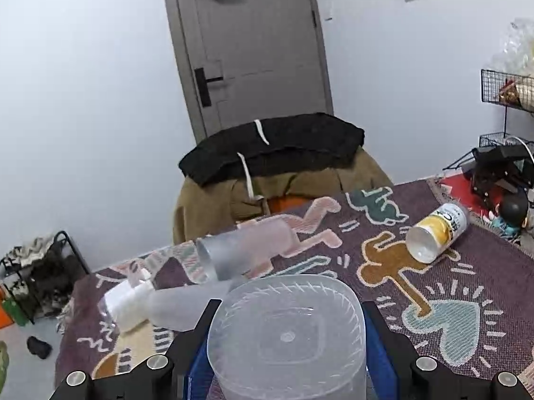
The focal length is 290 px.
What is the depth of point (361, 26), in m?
1.154
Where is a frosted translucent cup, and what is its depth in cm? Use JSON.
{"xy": [229, 255], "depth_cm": 43.5}
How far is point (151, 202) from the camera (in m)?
1.670
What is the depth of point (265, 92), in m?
1.596
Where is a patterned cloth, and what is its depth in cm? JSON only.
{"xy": [486, 310], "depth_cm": 32.3}
